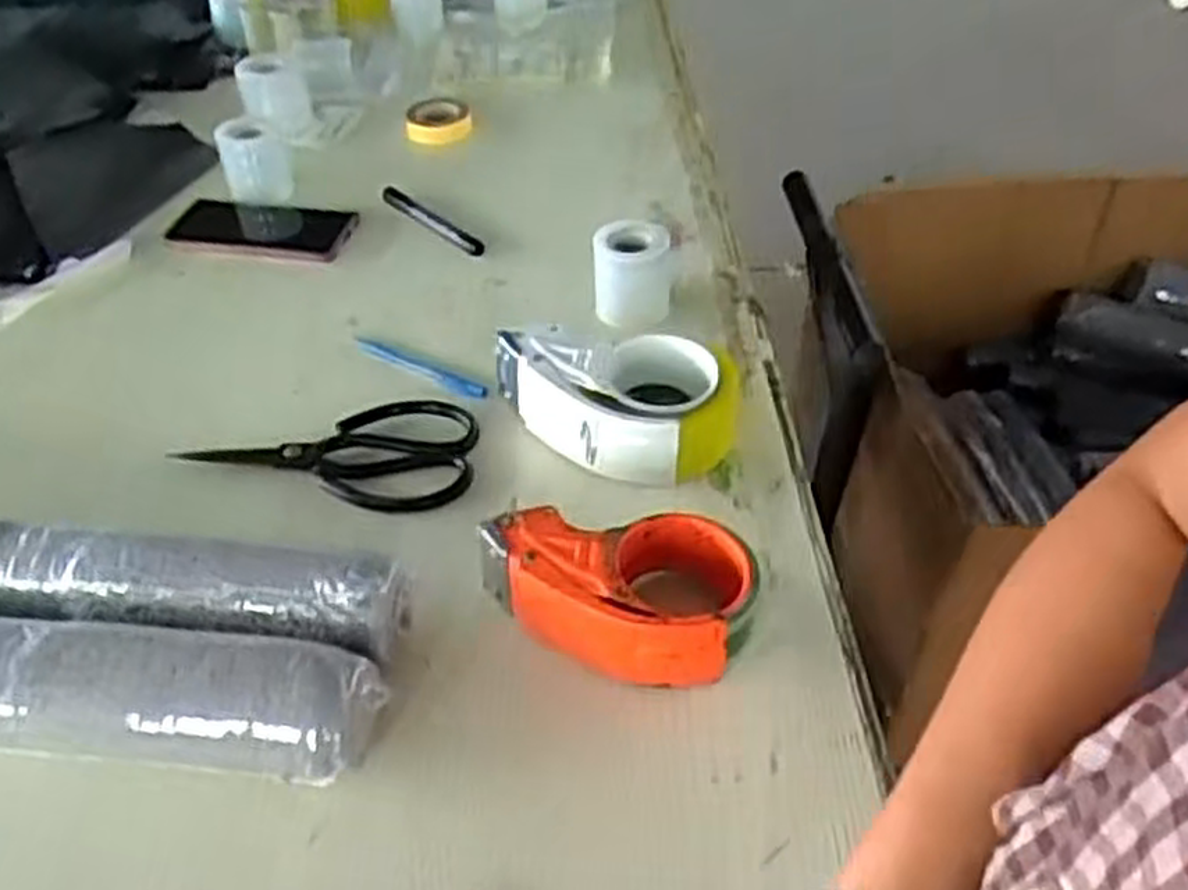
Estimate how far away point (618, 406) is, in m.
0.685
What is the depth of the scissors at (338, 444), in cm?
72.9
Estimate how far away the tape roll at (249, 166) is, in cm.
96.7
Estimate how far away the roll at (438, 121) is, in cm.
104.7
